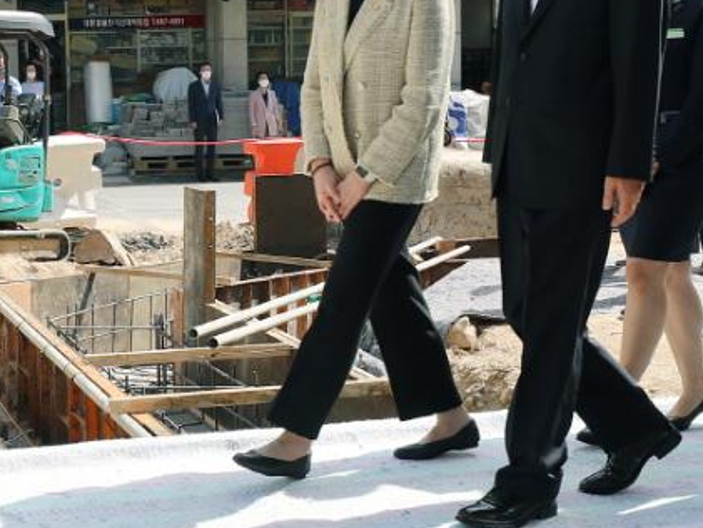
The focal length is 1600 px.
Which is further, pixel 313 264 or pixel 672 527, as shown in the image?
pixel 313 264

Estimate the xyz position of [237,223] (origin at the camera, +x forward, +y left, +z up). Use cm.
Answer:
(1637, 116, 42)

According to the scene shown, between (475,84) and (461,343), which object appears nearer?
(461,343)

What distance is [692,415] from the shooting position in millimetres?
5594

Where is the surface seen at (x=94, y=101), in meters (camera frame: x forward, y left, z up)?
(28.73, 4.61, 2.92)

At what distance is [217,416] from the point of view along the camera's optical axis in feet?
33.6

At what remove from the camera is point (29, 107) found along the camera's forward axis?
16.1 meters

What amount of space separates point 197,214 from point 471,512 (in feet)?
19.9

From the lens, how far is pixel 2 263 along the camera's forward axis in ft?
48.3

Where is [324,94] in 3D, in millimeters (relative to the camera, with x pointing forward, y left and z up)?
(4897, 82, 518)

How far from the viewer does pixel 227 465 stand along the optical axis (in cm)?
521

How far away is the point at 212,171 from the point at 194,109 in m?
1.08

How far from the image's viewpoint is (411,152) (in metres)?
4.69

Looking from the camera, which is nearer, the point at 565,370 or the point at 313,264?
the point at 565,370

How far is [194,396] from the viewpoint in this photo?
280 inches

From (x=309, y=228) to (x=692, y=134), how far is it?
7329mm

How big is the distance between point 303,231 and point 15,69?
54.8 ft

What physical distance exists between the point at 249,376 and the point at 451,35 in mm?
5707

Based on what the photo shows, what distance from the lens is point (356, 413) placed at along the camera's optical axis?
29.6 ft

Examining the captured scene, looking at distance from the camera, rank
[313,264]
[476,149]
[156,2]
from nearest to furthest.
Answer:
[313,264] < [476,149] < [156,2]

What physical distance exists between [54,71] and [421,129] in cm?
2535

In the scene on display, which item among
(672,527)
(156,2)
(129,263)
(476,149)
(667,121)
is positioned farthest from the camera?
(156,2)

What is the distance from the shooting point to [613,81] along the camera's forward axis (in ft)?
14.2
